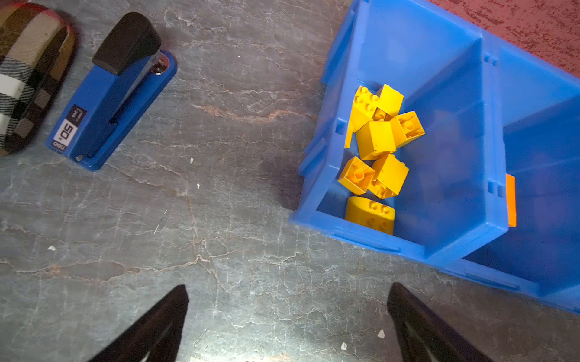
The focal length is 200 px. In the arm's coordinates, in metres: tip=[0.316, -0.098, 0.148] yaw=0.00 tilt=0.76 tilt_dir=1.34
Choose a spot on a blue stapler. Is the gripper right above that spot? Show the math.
Blue stapler: at (109, 93)
Where the gripper would land: (258, 263)
Offset right in the image: about -0.148 m
Offset up in the image: about 0.149 m
Image right, in the arm's axes = (cos(yaw), sin(yaw)) = (cos(0.00), sin(0.00)) = (1.000, 0.000)
Image up, in the arm's axes = (-sin(yaw), cos(yaw)) = (0.000, 1.000)
Move = offset right * image right + offset up * image up = -0.148 * (1.000, 0.000) + 0.149 * (0.000, 1.000) = (-0.148, 0.149) m
Target = tip + move = (0.316, -0.098) + (-0.148, 0.149) = (0.168, 0.051) m
Distance to move = sqrt((-0.148)^2 + 0.149^2) = 0.210 m
Lined up (within 0.02 m)? 0.210 >= 0.02, so no
